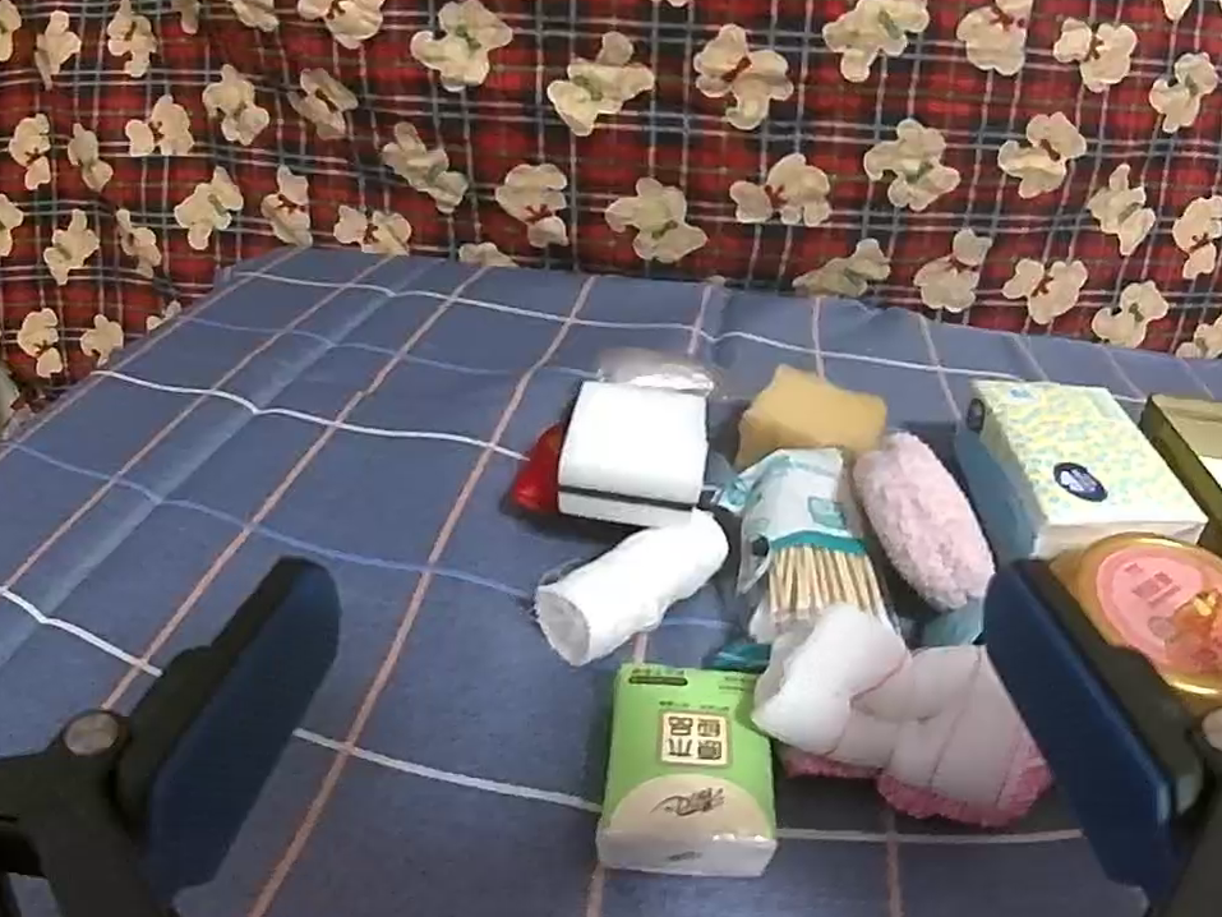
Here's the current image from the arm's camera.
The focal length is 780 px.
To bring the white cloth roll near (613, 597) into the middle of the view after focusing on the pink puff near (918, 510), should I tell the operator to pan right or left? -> left
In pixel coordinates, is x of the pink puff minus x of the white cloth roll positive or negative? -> positive
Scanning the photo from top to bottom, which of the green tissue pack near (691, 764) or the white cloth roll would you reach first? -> the white cloth roll
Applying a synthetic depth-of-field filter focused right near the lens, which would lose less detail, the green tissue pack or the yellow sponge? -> the green tissue pack
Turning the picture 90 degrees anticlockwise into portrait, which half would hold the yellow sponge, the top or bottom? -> top
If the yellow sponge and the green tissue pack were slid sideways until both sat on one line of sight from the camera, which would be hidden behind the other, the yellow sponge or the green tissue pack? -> the yellow sponge
